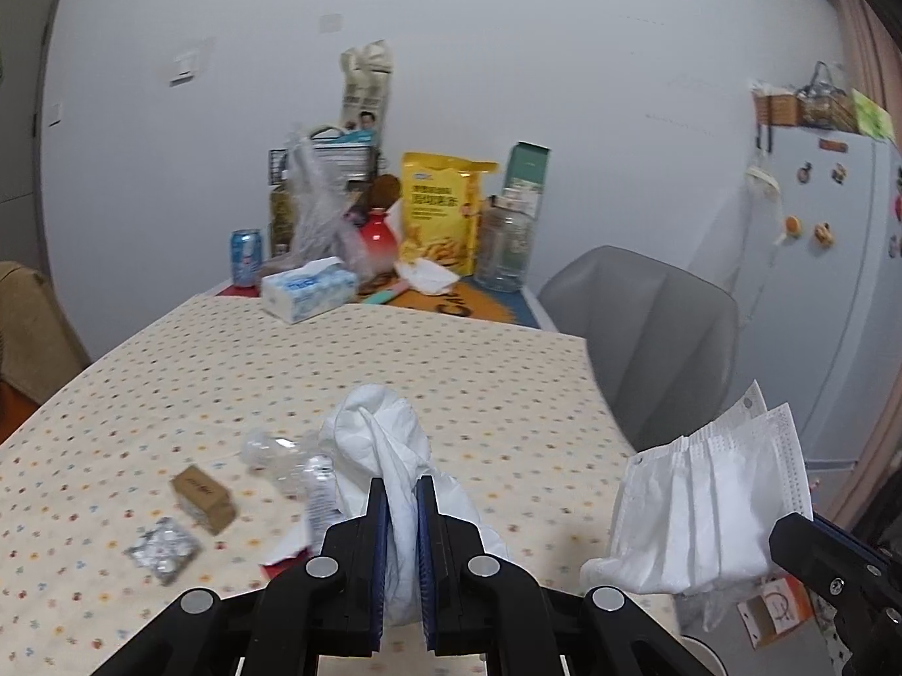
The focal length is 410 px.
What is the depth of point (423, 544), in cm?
9.0
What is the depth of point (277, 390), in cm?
44.6
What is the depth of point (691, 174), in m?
0.826
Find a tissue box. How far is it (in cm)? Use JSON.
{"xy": [316, 288], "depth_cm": 60.8}
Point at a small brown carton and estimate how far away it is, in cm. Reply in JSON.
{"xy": [206, 499], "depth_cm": 26.0}
